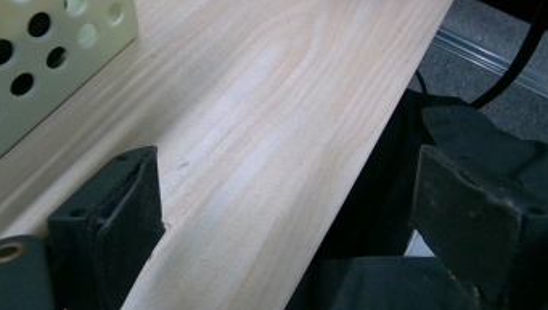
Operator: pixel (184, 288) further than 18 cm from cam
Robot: no
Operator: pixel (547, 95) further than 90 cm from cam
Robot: yes
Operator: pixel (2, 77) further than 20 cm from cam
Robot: no
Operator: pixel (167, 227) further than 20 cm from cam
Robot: no
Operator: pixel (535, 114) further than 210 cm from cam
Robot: no
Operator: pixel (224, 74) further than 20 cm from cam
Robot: no
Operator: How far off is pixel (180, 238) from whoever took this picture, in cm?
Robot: It's about 12.2 cm away.
